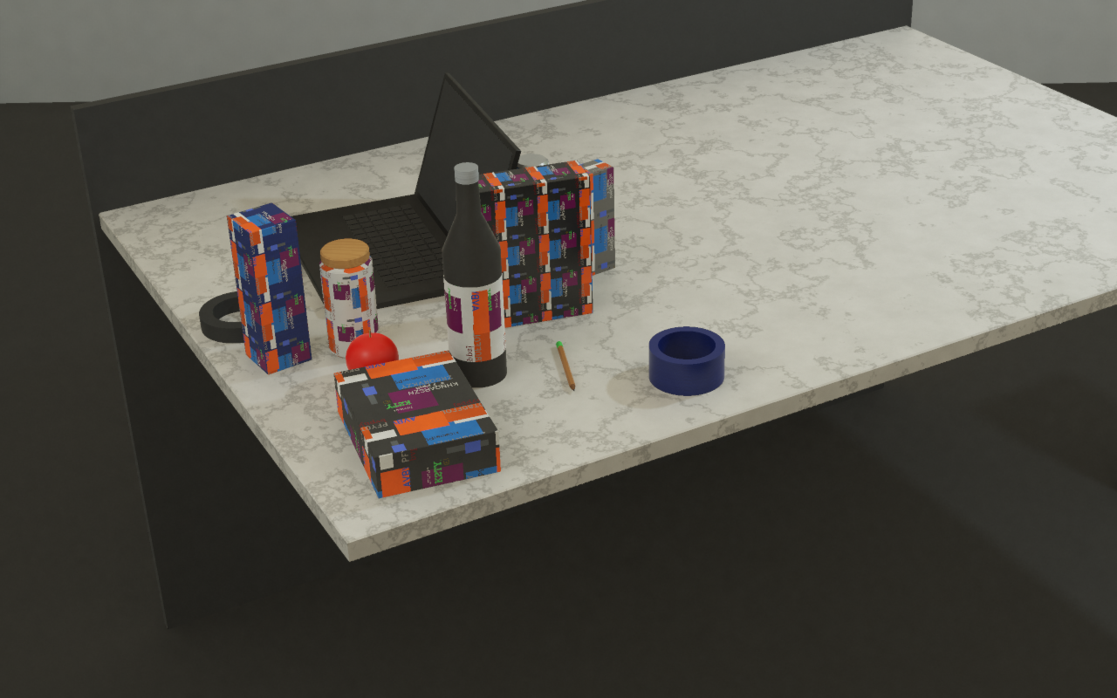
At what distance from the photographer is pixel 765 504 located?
3493 mm

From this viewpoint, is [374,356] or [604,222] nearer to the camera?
[374,356]

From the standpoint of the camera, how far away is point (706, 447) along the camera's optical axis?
368.3 cm

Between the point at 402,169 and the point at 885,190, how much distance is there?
0.804 meters

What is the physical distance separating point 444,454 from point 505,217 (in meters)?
0.414

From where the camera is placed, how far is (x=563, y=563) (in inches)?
131.57

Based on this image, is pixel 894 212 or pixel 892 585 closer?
pixel 894 212

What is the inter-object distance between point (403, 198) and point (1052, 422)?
5.547ft

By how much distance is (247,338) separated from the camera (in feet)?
7.655

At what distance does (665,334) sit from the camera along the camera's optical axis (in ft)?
7.469

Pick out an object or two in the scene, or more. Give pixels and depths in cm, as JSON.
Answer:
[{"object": "box", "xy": [270, 287], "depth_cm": 225.5}]

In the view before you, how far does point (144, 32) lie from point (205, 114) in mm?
2833

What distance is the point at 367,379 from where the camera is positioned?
2.173 m

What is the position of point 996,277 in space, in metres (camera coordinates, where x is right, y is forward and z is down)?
(0.638, 2.494, -0.105)

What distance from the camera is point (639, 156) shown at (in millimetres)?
2914

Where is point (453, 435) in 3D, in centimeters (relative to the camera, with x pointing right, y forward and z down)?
(-12.6, 205.3, 10.4)

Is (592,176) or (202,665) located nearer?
(592,176)

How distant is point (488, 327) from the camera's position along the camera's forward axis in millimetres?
2224
